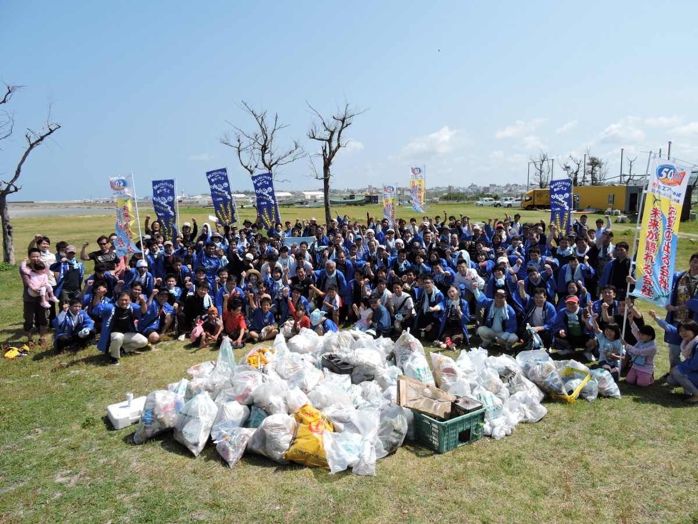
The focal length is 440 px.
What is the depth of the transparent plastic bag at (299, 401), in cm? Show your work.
Endpoints: (286, 405), (306, 395)
Actual size ≈ 24.8 cm
Size in the image = √((306 − 286)² + (405 − 395)²) = 22 px
Depth = focal length × actual size ÷ size in the image = 440 × 24.8 ÷ 22 = 496.0 cm
